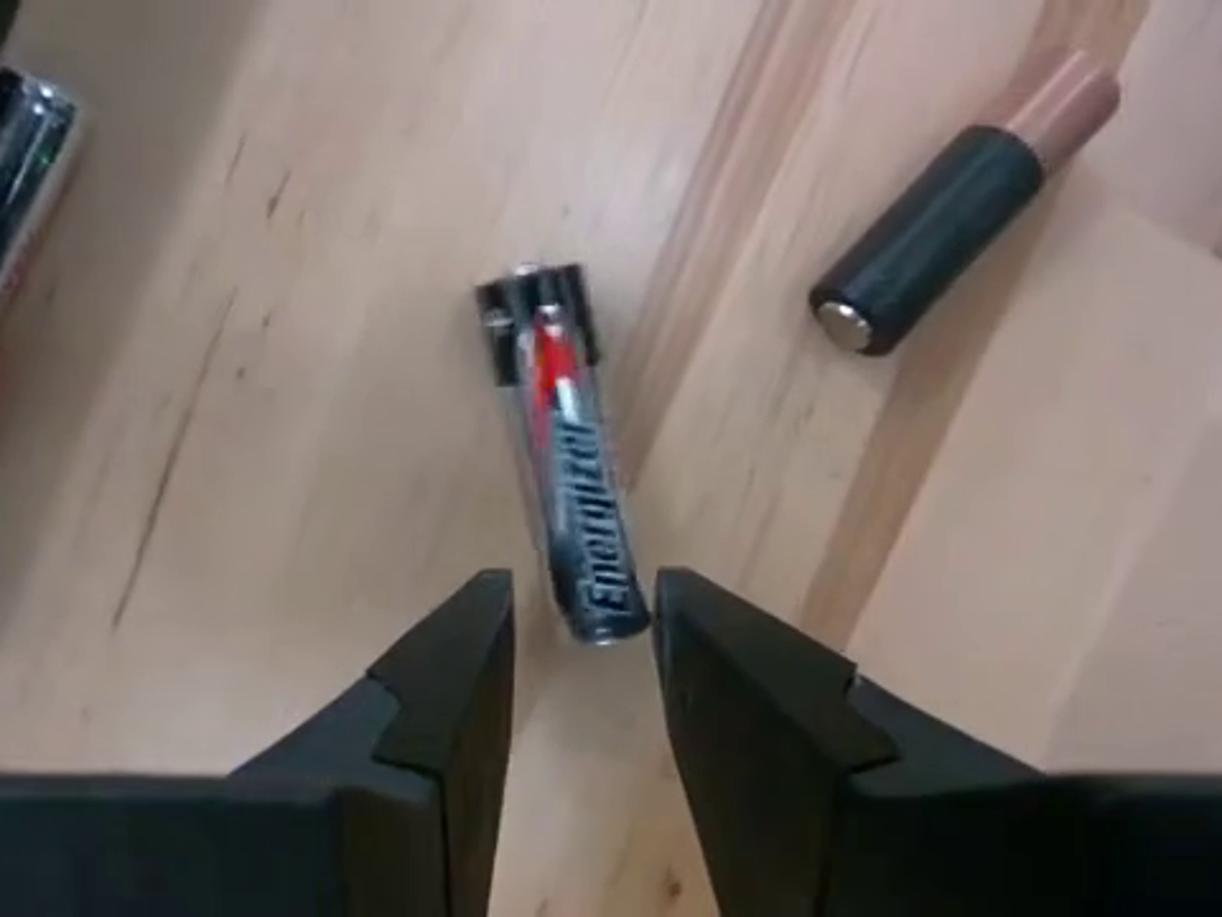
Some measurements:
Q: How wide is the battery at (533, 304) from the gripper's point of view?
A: 1.0 centimetres or so.
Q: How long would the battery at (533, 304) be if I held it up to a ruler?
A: That's around 4.6 centimetres.
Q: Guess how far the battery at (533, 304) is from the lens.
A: Close to 9.6 centimetres.
